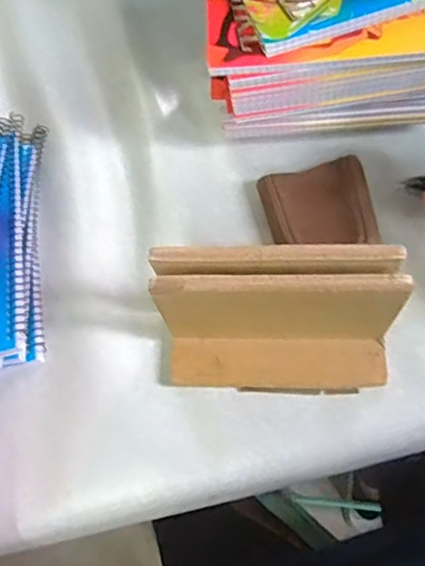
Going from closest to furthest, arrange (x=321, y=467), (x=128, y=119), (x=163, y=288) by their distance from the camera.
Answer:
(x=163, y=288) < (x=321, y=467) < (x=128, y=119)

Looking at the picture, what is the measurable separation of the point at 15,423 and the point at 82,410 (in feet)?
0.165

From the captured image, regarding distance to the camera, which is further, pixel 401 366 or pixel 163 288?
pixel 401 366

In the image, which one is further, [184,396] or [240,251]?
[184,396]

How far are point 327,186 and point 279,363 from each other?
15.1cm

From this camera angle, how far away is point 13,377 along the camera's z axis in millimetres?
426

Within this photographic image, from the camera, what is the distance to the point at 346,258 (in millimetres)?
322

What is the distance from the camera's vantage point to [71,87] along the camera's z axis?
0.517 meters

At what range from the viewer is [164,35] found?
539 mm

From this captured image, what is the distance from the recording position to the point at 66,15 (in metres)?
0.546

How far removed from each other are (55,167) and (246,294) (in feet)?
0.870

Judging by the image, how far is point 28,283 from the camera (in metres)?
0.439

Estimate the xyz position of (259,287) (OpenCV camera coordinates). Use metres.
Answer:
(0.028, 0.002, 0.321)

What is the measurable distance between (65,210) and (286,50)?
0.788 ft

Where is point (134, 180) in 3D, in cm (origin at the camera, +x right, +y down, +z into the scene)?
(-7.2, -9.5, 47.7)

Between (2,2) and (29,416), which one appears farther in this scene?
(2,2)

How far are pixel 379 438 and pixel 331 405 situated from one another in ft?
0.130

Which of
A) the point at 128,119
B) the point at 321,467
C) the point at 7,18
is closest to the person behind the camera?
the point at 321,467

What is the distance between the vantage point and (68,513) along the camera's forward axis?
393 mm

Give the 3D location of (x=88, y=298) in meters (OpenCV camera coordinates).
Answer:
(-0.102, 0.012, 0.442)

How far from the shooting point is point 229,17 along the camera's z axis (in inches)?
15.50

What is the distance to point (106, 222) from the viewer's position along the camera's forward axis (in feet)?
1.528

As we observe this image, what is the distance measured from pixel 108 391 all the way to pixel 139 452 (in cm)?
5.0
